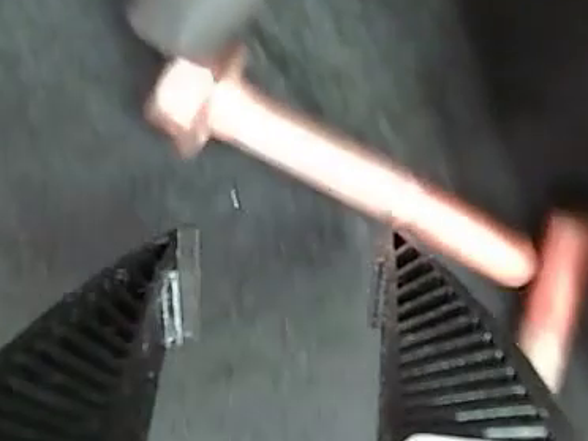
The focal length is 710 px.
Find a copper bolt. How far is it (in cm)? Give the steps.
Location: (196, 103)
Endpoints: (158, 81), (489, 216)
Apparent size = √((489 - 158)² + (216 - 81)²) = 357 px
Physical size ≈ 6.0 cm
Distance from the camera = focal length · physical size / apparent size = 710 · 6.0 / 357 = 11.9 cm
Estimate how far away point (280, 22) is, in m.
0.111
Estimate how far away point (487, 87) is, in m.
0.110
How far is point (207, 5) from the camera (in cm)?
9.6
